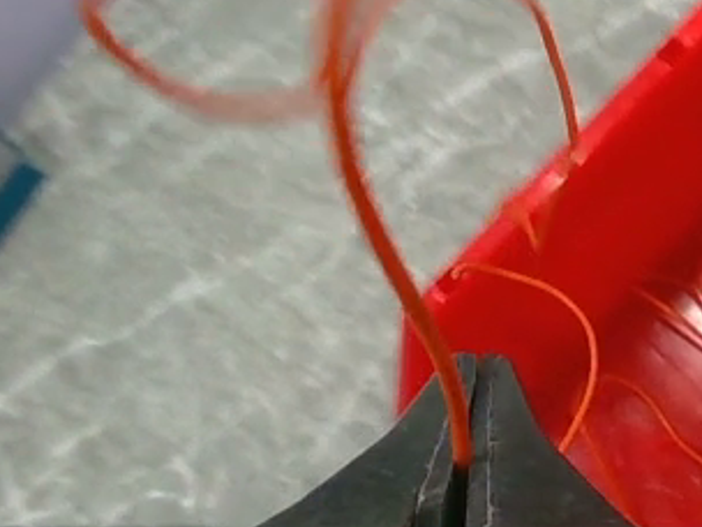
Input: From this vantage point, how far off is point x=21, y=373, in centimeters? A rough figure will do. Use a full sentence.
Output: Along the camera's viewing axis, point x=21, y=373 is 46 centimeters out.
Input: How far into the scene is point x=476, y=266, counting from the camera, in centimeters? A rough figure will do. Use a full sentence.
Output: Looking through the camera, point x=476, y=266 is about 25 centimeters away.
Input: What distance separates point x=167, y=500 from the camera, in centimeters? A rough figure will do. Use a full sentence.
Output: The estimated depth of point x=167, y=500 from the camera is 39 centimeters.
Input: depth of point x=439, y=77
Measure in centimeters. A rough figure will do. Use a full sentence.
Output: Relative to the camera, point x=439, y=77 sits at a depth of 38 centimeters.
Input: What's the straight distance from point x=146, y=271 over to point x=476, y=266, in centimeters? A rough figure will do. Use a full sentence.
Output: In the real scene, point x=146, y=271 and point x=476, y=266 are separated by 23 centimeters, point to point.
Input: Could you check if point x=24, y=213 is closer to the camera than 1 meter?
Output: Yes.
